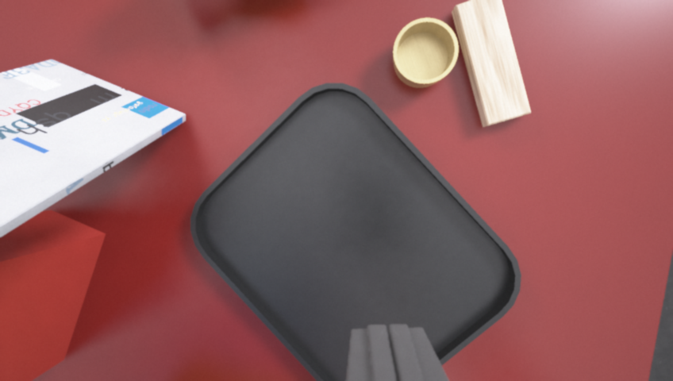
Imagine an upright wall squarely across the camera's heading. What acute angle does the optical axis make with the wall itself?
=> Approx. 7°
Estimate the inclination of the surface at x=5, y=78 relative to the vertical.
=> Approx. 32°
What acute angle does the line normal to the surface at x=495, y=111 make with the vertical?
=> Approx. 0°
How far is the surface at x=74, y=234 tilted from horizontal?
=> Approx. 90°
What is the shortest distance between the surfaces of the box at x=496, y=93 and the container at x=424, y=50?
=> Approx. 0.3 in
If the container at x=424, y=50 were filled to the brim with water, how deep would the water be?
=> Approx. 0.5 in
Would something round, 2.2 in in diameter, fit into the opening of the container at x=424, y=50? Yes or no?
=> No
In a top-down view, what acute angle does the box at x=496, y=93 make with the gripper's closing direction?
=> Approx. 75°
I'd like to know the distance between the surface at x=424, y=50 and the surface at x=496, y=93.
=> Approx. 1.9 in
